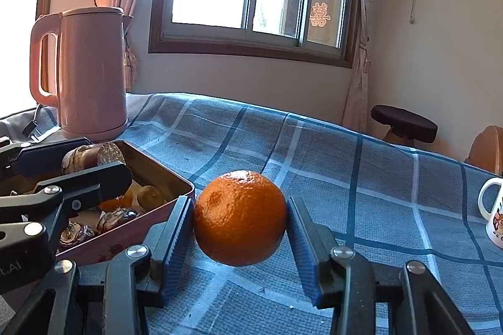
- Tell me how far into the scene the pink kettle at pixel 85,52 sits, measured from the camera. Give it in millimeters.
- 351 mm, roughly.
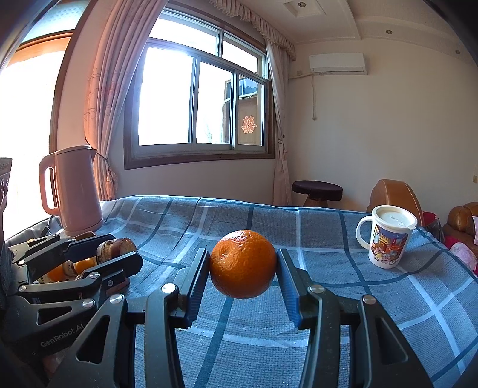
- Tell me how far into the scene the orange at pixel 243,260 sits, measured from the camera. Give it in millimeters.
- 102 mm, roughly.
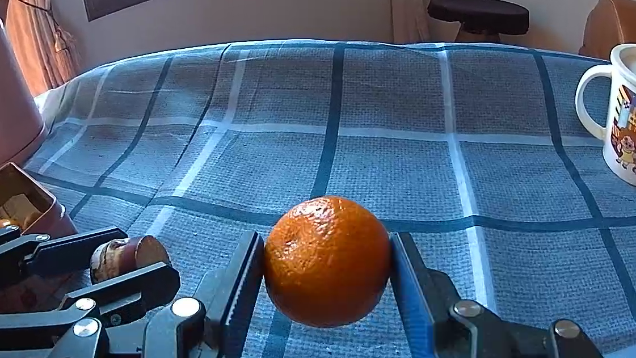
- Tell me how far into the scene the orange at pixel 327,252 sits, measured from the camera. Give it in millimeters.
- 102 mm, roughly.
